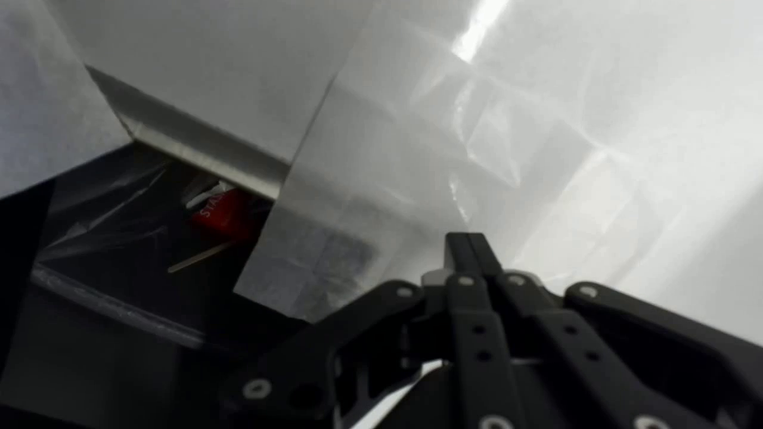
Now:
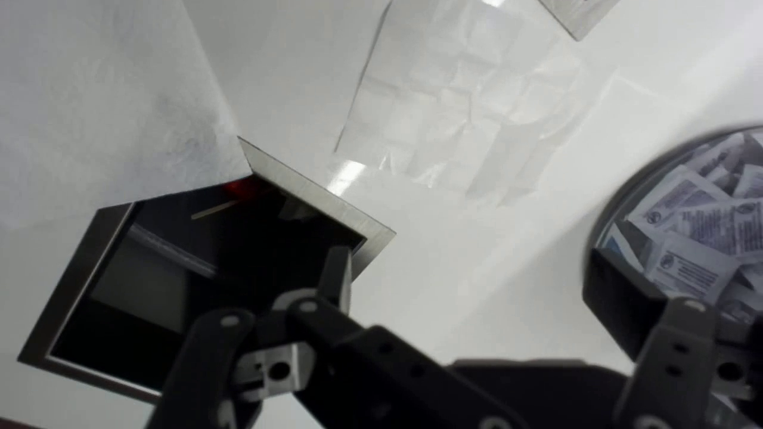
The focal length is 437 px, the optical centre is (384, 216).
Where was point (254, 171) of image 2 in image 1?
[138, 138]
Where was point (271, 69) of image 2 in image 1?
out of view
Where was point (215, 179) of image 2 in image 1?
[68, 164]
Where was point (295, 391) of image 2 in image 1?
on the gripper
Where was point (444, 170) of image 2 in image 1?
[510, 87]
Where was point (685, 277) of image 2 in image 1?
out of view
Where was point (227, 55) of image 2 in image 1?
out of view
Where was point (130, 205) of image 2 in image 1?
out of view
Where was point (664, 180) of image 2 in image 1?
out of view
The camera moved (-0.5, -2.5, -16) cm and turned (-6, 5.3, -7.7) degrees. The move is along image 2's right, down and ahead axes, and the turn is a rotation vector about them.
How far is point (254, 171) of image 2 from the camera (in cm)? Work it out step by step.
In image 1: (138, 138)
Lens distortion: small
Corrected for the turn = (138, 138) rotated by (6, -5.3, 7.7) degrees = (91, 45)
Parallax in x = 91 - 254 = -163 px
Pixels from centre = 91 - 384 = -293 px
Depth = (focal length * move right - pixels from centre * move ahead) / parallax = (437 * (-0.5) - (-293) * (-16)) / (-163) = (-218.5 - 4688) / (-163) = -4906.5 / (-163) = 30.1 cm
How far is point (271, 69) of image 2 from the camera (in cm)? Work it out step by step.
In image 1: out of view, so can't triangulate
Depth by eye ≈ 26.8 cm
